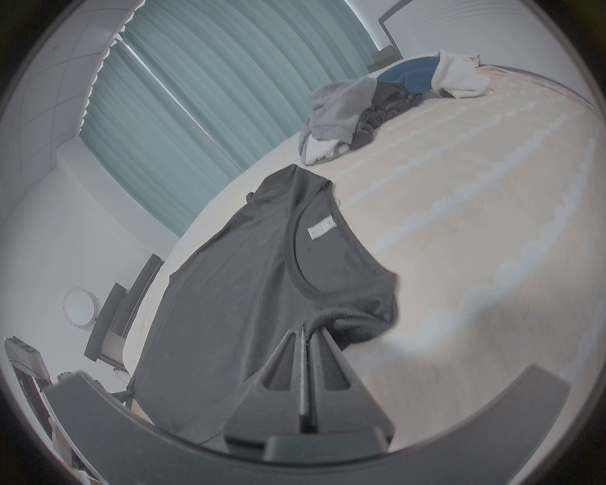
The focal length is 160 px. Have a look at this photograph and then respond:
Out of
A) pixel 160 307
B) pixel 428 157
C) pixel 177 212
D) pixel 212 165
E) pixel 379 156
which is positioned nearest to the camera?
pixel 428 157

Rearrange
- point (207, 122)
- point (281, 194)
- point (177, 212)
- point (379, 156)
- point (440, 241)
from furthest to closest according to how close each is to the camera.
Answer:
point (177, 212) > point (207, 122) > point (281, 194) > point (379, 156) > point (440, 241)

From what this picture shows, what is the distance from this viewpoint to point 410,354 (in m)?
0.070

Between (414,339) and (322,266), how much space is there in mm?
96

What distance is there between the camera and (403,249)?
0.370 ft

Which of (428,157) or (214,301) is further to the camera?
(214,301)

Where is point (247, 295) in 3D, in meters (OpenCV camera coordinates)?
(-0.065, 0.063, 0.183)

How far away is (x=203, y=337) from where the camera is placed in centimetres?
18.2

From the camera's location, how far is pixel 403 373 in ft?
0.215

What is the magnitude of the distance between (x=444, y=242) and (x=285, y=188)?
0.269m

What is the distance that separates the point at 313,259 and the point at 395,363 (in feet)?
0.367

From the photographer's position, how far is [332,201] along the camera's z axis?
20.1 cm

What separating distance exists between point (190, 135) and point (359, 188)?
1.904 meters

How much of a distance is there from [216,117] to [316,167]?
155.6 centimetres

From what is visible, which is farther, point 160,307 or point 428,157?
point 160,307

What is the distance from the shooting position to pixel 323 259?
6.12 inches

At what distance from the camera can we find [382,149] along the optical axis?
22.3 cm

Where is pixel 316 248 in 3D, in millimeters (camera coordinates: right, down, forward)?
(14, 7, 170)

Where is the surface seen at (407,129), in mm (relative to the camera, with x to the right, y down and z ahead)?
(183, -196, 220)

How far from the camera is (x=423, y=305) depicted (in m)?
0.082

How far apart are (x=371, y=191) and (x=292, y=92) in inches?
59.03

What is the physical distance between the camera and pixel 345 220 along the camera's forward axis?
0.170 meters

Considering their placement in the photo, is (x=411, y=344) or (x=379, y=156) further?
(x=379, y=156)
